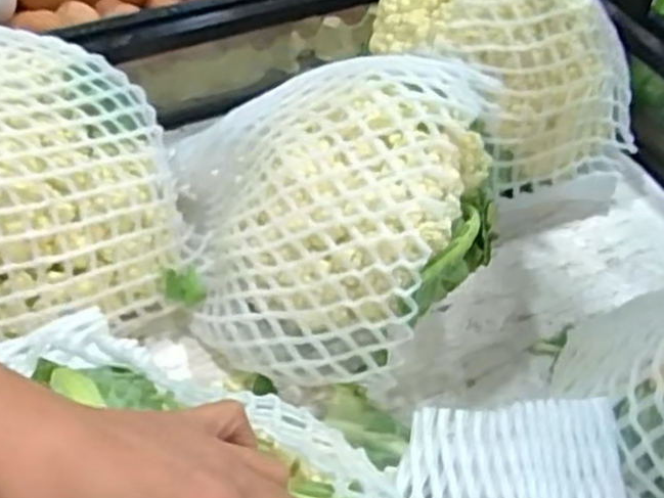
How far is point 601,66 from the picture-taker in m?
0.583

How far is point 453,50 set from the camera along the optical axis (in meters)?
0.563

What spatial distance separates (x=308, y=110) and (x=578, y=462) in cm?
28.0

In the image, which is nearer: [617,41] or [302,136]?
[302,136]

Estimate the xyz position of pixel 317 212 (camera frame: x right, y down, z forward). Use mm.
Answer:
(-8, -22, 493)

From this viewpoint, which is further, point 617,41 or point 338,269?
point 617,41

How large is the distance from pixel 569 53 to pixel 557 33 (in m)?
0.017

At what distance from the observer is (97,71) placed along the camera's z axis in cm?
57.8

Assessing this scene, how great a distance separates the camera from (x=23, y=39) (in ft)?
1.855

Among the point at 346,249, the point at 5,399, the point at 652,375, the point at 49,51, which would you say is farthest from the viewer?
the point at 49,51

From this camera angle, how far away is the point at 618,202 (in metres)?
0.642

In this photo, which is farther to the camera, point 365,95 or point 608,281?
point 608,281

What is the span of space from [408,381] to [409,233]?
0.423 feet

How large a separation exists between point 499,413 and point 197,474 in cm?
21.9

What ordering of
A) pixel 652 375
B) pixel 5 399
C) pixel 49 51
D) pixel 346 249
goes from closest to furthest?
pixel 5 399
pixel 652 375
pixel 346 249
pixel 49 51

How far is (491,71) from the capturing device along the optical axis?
0.563 metres

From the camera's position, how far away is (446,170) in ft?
1.619

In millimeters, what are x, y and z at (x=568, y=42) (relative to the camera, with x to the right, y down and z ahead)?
(171, -150, 571)

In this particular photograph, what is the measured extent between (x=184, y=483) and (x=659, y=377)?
240 mm

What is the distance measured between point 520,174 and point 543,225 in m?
0.059

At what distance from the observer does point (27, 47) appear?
0.557 metres

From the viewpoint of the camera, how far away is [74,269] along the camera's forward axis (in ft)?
1.771

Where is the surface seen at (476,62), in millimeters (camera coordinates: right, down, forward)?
(102, -132, 563)
